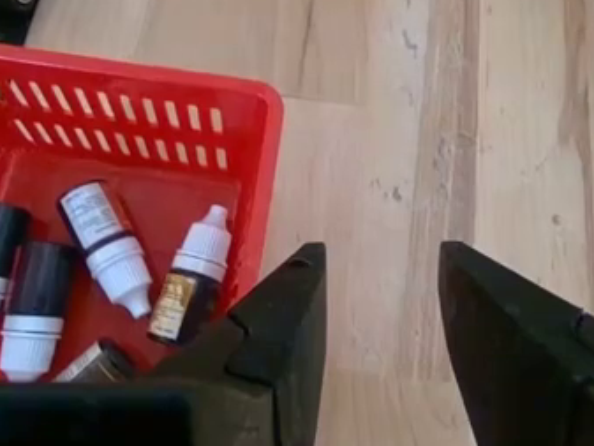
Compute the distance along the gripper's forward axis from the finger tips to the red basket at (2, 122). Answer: 9.0 centimeters
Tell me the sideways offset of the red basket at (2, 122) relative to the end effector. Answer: 12.1 centimeters left
